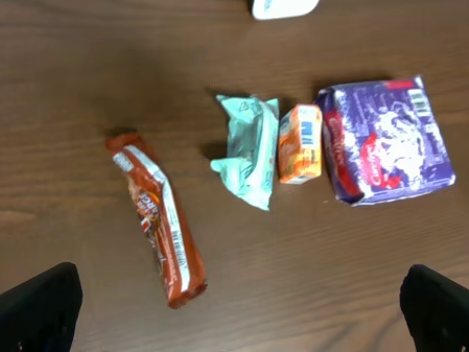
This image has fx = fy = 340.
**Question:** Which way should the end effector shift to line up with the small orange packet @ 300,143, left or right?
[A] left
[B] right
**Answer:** B

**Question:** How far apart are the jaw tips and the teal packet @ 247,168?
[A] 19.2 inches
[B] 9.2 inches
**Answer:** B

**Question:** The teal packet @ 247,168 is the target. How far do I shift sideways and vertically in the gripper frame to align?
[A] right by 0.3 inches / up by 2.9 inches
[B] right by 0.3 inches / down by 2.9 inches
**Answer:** B

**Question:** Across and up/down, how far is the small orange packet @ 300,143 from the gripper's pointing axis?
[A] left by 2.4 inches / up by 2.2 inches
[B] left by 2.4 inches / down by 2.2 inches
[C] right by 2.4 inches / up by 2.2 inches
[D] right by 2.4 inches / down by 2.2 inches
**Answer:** D

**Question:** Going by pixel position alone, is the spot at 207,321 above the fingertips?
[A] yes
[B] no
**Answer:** B

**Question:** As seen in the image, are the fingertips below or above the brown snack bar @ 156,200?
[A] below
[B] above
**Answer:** A

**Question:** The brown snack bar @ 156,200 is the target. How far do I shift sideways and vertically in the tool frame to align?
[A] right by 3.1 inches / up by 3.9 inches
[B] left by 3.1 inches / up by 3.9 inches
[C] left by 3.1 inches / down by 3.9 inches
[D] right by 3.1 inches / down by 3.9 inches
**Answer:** C

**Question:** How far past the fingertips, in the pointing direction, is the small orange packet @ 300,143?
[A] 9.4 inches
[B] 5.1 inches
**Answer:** A

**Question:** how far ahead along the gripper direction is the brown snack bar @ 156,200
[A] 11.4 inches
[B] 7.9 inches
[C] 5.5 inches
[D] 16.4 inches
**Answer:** B

